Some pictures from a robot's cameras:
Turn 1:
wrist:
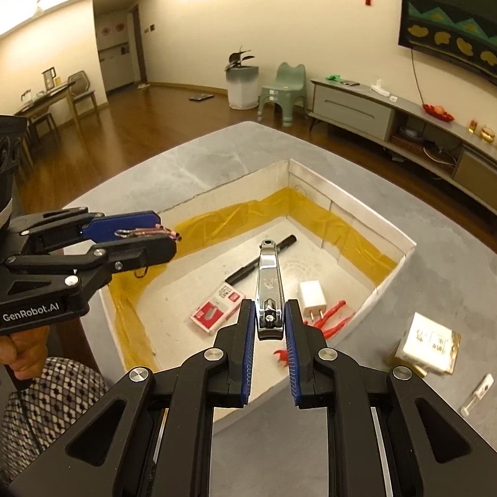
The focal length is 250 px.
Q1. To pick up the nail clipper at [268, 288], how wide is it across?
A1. 1.4 centimetres

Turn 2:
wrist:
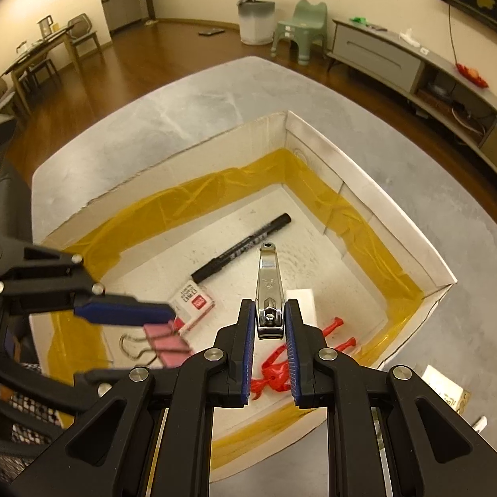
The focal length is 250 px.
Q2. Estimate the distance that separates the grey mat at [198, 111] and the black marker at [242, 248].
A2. 32.8 centimetres

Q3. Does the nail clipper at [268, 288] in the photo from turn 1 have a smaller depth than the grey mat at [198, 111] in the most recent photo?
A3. Yes

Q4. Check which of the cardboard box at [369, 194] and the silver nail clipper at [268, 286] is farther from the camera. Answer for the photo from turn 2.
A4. The cardboard box

